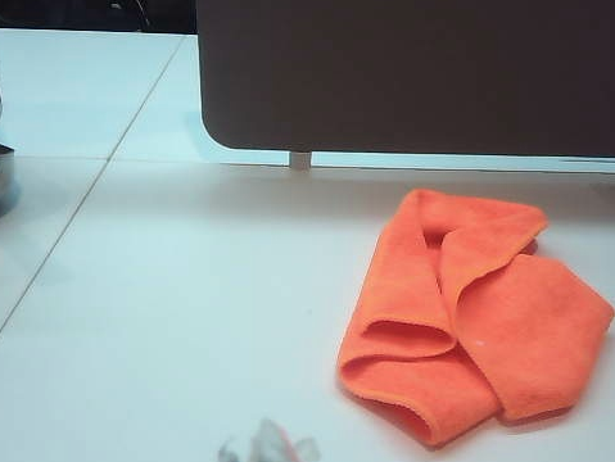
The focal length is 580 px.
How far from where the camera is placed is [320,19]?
1.785ft

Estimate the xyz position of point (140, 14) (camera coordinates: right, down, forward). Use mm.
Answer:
(-933, -1207, 3324)

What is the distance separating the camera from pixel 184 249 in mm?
458

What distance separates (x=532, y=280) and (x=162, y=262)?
265mm

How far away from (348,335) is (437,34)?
1.100 ft

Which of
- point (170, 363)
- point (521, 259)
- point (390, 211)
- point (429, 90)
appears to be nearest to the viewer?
point (170, 363)

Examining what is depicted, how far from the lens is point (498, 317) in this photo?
371mm

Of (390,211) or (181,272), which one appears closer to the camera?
(181,272)

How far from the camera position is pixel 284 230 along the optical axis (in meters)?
0.496

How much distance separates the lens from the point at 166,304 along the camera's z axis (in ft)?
1.287

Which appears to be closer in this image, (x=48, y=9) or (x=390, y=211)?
(x=390, y=211)

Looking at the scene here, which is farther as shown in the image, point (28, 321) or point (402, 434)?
point (28, 321)

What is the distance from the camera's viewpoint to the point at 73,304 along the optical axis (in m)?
0.387

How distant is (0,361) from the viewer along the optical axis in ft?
1.096

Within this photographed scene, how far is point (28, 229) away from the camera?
474 mm

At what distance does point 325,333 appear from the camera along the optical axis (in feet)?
1.227

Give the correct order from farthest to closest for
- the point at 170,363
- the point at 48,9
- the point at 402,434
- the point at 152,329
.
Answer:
the point at 48,9 > the point at 152,329 > the point at 170,363 > the point at 402,434

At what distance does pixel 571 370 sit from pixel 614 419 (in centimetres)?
3.3

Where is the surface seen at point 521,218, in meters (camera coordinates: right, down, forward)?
(0.169, -0.009, 0.462)

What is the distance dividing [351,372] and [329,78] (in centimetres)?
33.5

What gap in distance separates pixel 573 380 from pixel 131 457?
9.37 inches

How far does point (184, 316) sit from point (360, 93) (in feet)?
1.007

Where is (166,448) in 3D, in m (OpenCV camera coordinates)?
(-0.070, 0.108, 0.284)
